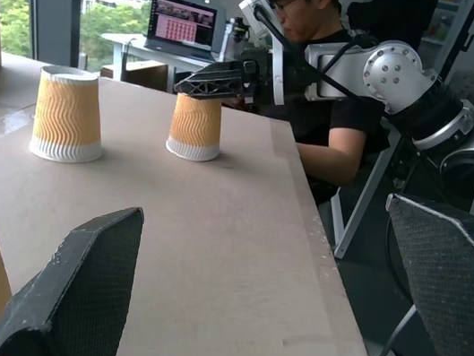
How long is the paper cup near [67, 115] (millimeters)? Roughly is fine.
98 millimetres
Which is the more distant of the laptop and the paper cup near [67, 115]?
The laptop
